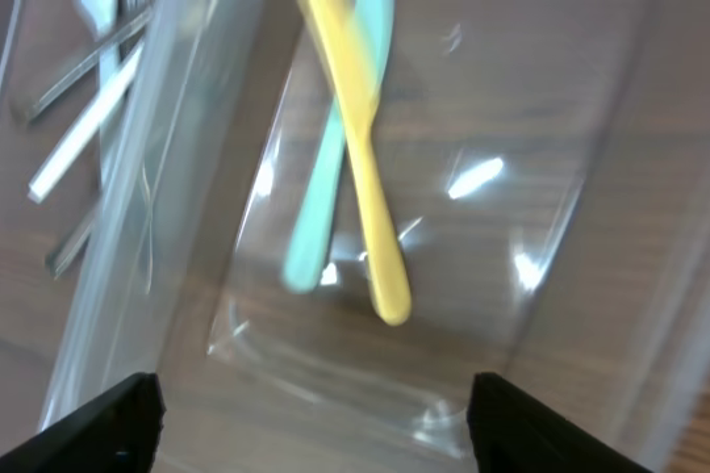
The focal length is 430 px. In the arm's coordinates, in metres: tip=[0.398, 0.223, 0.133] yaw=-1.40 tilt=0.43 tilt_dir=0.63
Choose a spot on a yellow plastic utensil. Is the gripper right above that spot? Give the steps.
Yellow plastic utensil: pixel (343, 53)
Spot straight below the gripper: (360, 287)
Error right in the image: about -0.011 m
Error up in the image: about 0.127 m
Image right, in the arm's axes = (cos(yaw), sin(yaw)) = (cos(-1.40), sin(-1.40)) = (0.170, -0.985)
Image up, in the arm's axes = (-sin(yaw), cos(yaw)) = (0.985, 0.170)
Move = error right * image right + error up * image up = -0.011 * (0.170, -0.985) + 0.127 * (0.985, 0.170) = (0.123, 0.032) m
New position = tip + move = (0.398, 0.223) + (0.123, 0.032) = (0.521, 0.255) m
Length of the move = sqrt(0.123^2 + 0.032^2) = 0.127 m
Lined up (within 0.02 m)? 0.127 >= 0.02, so no
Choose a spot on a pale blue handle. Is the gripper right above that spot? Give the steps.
Pale blue handle: pixel (375, 30)
Spot straight below the gripper: (360, 287)
Error right in the image: about 0.006 m
Error up in the image: about 0.138 m
Image right, in the arm's axes = (cos(yaw), sin(yaw)) = (cos(-1.40), sin(-1.40)) = (0.170, -0.985)
Image up, in the arm's axes = (-sin(yaw), cos(yaw)) = (0.985, 0.170)
Move = error right * image right + error up * image up = 0.006 * (0.170, -0.985) + 0.138 * (0.985, 0.170) = (0.137, 0.018) m
New position = tip + move = (0.398, 0.223) + (0.137, 0.018) = (0.535, 0.241) m
Length of the move = sqrt(0.137^2 + 0.018^2) = 0.138 m
Lined up (within 0.02 m)? 0.138 >= 0.02, so no
